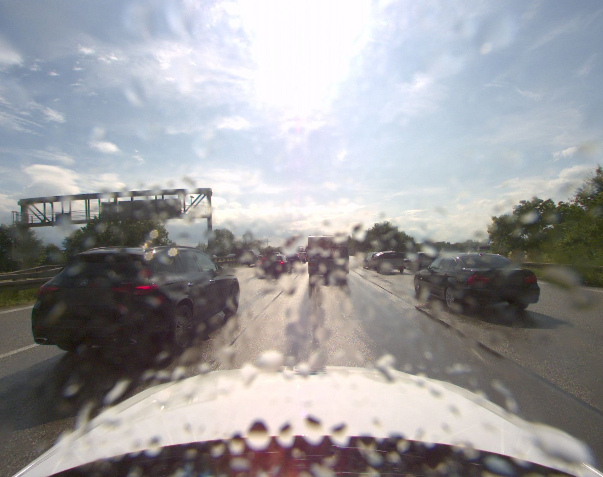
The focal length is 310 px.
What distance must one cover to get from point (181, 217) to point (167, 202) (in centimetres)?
285

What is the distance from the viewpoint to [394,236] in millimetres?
76161

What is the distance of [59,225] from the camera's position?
31.4m

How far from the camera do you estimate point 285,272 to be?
1839cm

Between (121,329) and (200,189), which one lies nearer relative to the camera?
(121,329)

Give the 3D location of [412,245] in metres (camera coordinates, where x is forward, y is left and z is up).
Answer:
(75.03, -26.65, -1.93)

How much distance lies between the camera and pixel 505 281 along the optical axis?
664 cm

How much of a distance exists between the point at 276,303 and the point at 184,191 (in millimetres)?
25141

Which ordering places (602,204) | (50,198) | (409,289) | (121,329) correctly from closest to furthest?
(121,329)
(409,289)
(602,204)
(50,198)

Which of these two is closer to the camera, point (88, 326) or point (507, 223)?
point (88, 326)

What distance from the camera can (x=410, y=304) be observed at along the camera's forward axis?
8684 millimetres

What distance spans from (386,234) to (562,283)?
205ft

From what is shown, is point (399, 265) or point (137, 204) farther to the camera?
point (137, 204)

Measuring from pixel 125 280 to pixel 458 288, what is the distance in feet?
23.0

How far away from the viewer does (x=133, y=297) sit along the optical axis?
3.82 meters

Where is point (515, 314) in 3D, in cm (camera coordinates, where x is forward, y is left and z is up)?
(695, -480, -171)

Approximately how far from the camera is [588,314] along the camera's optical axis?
693cm

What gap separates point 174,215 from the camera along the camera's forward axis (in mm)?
30568

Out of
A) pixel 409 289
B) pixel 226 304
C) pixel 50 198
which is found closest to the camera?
pixel 226 304

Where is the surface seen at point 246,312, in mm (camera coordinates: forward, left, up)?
(7529, 1371, -1816)

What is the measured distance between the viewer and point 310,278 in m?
17.5

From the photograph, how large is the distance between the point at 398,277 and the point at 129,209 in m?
28.1

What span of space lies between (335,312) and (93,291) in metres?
5.22
